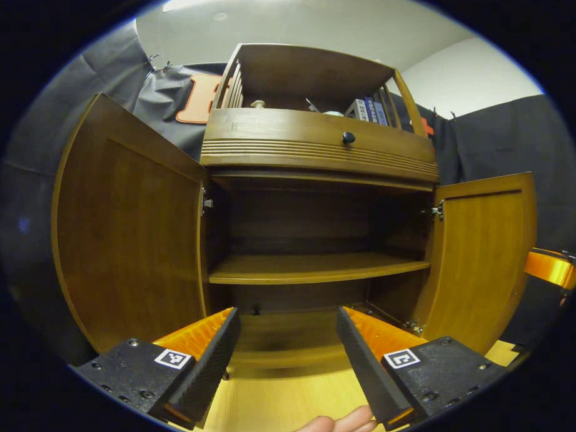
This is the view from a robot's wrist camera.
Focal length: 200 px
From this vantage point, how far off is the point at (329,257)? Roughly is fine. 22 inches
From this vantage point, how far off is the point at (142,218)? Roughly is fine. 6 inches
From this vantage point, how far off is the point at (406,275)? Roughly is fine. 20 inches
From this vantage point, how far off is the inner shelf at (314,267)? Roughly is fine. 17 inches
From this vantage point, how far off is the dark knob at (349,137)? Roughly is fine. 14 inches
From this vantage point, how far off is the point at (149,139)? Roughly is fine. 6 inches
